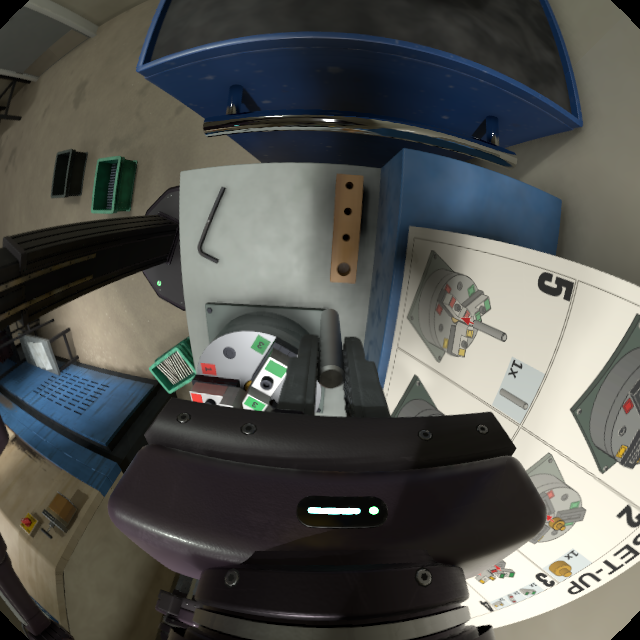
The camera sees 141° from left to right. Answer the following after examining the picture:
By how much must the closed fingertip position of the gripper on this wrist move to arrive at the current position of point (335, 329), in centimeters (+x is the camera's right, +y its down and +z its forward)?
(0.4, -1.2, 1.2)

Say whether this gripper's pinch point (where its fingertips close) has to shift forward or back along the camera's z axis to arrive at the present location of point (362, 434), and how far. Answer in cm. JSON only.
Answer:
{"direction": "back", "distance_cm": 9.6}

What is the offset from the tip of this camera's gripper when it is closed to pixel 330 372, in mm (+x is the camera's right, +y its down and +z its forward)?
(-1, 8, -32)

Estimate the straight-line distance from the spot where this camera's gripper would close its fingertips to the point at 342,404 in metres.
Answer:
0.26

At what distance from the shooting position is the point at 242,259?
0.32 metres

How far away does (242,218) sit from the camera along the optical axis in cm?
29.9

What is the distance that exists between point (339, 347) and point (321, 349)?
1.1cm

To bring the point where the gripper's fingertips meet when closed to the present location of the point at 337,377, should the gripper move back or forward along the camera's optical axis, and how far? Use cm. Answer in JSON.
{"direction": "back", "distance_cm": 3.1}

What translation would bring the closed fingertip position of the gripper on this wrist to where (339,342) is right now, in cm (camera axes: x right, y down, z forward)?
(0.5, -0.5, -0.3)

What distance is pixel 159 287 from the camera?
0.94 m

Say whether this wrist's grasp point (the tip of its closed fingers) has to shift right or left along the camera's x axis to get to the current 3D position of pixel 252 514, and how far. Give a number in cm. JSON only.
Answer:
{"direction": "left", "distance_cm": 2.0}

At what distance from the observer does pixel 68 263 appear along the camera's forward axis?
0.37 metres

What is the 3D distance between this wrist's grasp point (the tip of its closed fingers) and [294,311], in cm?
17.6

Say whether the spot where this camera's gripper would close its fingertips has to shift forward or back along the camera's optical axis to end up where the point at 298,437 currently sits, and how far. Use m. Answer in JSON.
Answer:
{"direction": "back", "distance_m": 0.097}

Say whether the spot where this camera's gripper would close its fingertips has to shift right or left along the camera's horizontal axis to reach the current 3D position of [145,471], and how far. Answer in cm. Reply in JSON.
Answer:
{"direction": "left", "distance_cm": 4.9}

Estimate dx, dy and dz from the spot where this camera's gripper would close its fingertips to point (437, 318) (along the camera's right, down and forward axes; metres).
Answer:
(0.085, -0.020, 0.026)

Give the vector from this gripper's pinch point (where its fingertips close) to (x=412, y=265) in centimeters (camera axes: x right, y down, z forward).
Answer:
(7.0, -6.4, 4.2)

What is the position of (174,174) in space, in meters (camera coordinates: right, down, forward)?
(-0.706, -0.706, 0.990)

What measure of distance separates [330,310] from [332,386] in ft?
0.28
